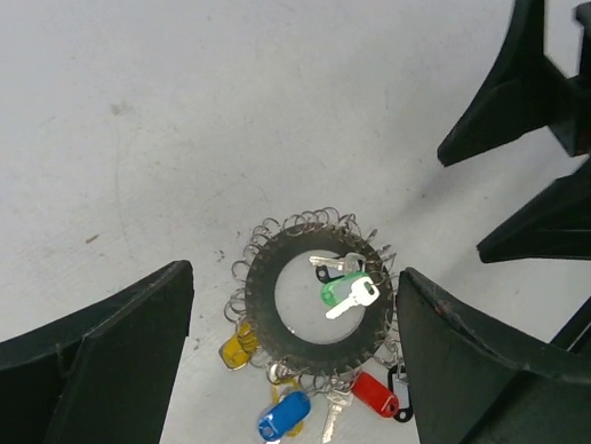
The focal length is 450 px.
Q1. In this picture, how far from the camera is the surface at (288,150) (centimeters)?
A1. About 45.1 centimeters from the camera.

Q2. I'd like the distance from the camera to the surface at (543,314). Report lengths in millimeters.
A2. I'd estimate 444 millimeters.

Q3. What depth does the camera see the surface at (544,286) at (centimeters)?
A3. The surface at (544,286) sits about 45.3 centimeters away.

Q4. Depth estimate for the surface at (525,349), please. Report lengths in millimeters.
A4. Maybe 79 millimeters.

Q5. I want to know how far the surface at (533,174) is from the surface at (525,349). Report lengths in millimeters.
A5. Estimated: 472 millimeters.

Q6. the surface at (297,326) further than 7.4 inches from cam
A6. Yes

